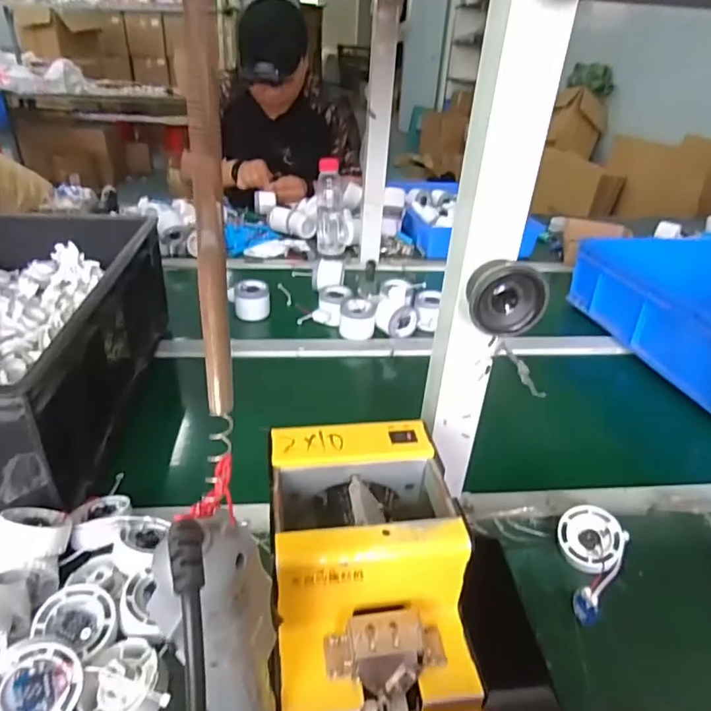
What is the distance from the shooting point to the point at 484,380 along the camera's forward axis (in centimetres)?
43.3

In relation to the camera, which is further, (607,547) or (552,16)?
(607,547)

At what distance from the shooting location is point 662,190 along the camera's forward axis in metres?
2.27

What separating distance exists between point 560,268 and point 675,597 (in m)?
0.83

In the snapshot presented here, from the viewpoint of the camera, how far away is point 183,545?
16.2cm

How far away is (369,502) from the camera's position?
1.231 ft

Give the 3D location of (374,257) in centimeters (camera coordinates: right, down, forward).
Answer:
(3.9, -20.4, 108.4)

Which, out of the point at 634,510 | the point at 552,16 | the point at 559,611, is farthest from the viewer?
the point at 634,510

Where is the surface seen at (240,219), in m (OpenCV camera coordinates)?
(-0.278, -0.329, 1.261)

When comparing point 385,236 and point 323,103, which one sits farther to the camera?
point 323,103

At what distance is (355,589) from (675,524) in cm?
36.6

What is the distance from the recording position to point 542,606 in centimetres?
44.7

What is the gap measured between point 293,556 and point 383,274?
0.90 m

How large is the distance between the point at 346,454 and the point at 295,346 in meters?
0.45

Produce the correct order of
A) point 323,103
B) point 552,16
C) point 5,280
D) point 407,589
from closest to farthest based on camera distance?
point 552,16 < point 407,589 < point 5,280 < point 323,103

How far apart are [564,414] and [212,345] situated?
2.951ft

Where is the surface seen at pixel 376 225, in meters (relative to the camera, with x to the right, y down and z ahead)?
(0.044, -0.265, 1.059)

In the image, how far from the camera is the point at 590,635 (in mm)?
433

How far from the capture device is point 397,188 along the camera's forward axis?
1203 millimetres

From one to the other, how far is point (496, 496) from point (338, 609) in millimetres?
275

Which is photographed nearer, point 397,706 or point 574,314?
point 397,706

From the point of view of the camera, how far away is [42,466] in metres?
0.45

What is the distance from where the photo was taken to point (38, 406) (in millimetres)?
421
